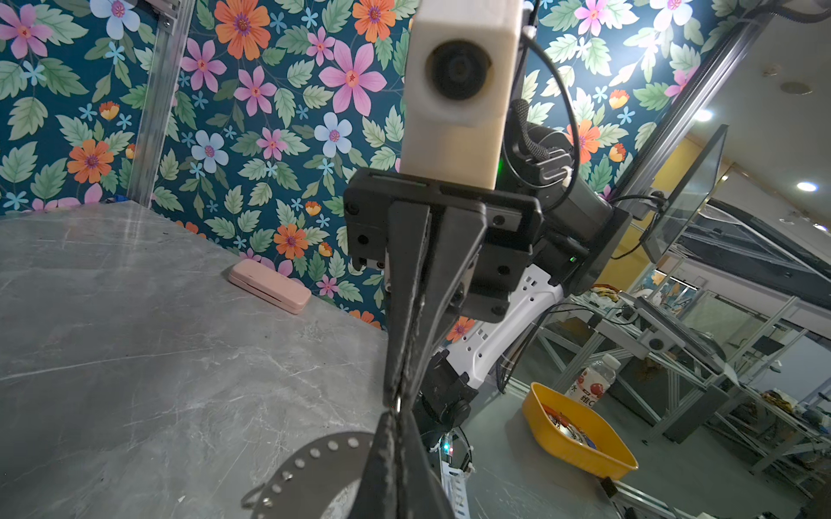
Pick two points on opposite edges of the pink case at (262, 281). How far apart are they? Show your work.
Physical size ~ 16.5 cm
Edge pixels: (233, 266), (306, 304)
Apparent size = sqrt((306 - 233)**2 + (304 - 266)**2) = 82 px
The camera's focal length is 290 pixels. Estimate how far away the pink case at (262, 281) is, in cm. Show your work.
Depth = focal length * physical size / apparent size = 290 * 16.5 / 82 = 58.4 cm
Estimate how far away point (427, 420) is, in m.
0.461
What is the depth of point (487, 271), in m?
0.166
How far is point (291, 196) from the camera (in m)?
0.714
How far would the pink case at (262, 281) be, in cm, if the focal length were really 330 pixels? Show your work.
Depth = focal length * physical size / apparent size = 330 * 16.5 / 82 = 66.4 cm
